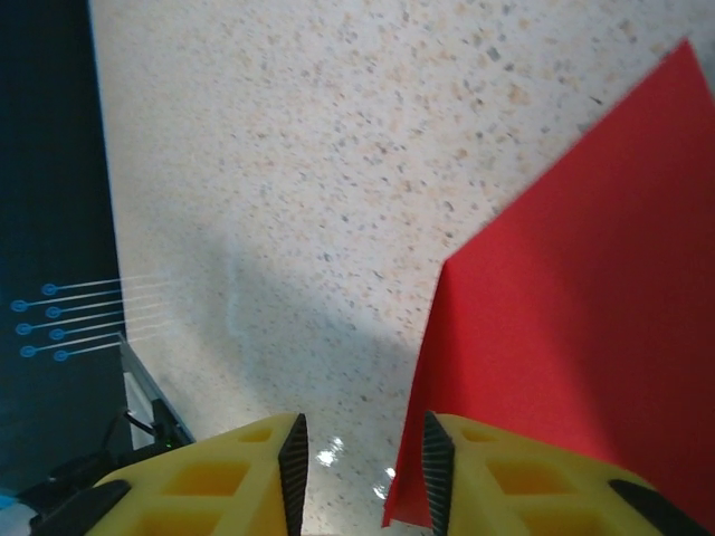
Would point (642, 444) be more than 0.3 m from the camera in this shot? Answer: No.
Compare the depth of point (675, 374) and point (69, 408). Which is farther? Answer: point (69, 408)
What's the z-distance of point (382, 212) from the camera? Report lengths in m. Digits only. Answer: 0.19
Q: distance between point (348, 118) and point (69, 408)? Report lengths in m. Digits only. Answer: 0.74
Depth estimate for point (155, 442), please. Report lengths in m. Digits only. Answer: 0.51
